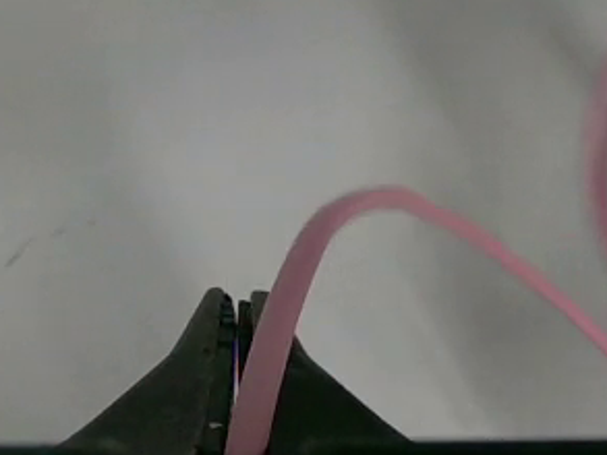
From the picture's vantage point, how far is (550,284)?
1.579 feet

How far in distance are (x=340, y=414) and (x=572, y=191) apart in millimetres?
440

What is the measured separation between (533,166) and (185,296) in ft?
0.738

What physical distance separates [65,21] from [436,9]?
0.824 feet

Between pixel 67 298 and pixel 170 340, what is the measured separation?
0.228 ft

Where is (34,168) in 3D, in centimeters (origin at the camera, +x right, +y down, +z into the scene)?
(-17.4, -3.8, 51.4)

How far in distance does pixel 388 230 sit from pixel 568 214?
0.107m

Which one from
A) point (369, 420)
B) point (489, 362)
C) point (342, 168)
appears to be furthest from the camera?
point (342, 168)

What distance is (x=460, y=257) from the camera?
0.489 meters

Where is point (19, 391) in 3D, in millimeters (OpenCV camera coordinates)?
(-167, 97, 474)

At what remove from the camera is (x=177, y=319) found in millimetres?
484

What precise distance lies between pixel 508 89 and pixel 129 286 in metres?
0.266

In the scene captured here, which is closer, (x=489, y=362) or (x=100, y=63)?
(x=489, y=362)

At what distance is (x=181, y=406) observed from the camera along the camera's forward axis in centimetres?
9.1

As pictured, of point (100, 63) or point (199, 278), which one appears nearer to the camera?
point (199, 278)

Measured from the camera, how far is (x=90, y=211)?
19.88 inches

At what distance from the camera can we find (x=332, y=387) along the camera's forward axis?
98mm

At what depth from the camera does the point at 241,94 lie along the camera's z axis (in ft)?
1.720

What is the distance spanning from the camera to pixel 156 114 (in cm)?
52.2

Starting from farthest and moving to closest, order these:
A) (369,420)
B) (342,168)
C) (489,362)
(342,168) → (489,362) → (369,420)

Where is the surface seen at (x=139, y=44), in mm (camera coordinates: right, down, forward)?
(-111, -124, 538)

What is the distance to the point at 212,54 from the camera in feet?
1.751

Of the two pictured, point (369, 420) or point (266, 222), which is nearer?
point (369, 420)
